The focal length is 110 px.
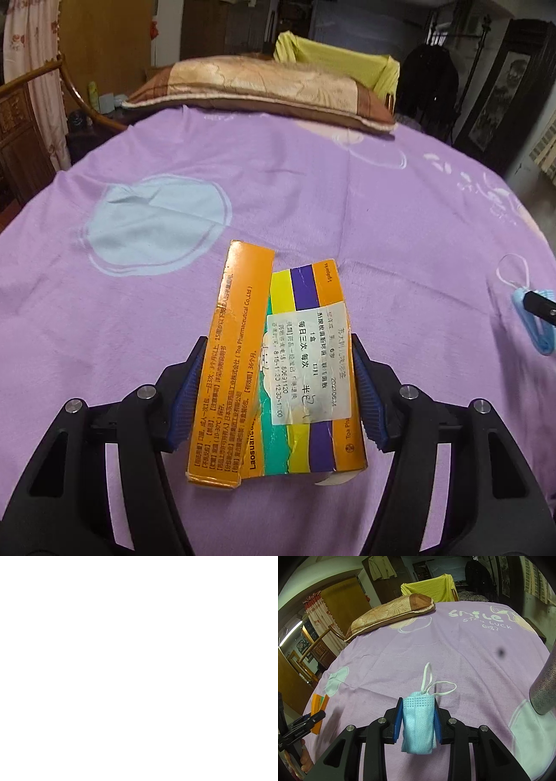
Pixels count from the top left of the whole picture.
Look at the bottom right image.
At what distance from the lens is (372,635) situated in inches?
19.39

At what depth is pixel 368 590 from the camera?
66.95 inches

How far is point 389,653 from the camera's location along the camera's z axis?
0.316 metres

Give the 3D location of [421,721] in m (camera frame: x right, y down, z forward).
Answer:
(0.004, 0.044, 0.094)

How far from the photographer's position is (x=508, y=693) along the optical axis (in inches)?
5.15

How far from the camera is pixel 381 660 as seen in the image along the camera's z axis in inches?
11.95

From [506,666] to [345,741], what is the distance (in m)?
0.263

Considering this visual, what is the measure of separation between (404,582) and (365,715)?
306.1 centimetres

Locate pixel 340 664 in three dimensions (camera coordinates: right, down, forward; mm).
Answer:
(-360, -46, 403)

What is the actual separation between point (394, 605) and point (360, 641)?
265 millimetres

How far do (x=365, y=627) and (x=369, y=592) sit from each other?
218.2 centimetres

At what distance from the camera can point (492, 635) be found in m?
0.233

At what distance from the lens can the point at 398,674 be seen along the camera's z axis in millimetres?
242

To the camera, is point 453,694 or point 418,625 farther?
point 418,625

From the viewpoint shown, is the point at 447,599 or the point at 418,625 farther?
the point at 447,599

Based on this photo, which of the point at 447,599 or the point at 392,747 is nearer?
the point at 392,747

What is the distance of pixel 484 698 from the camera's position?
0.466 ft
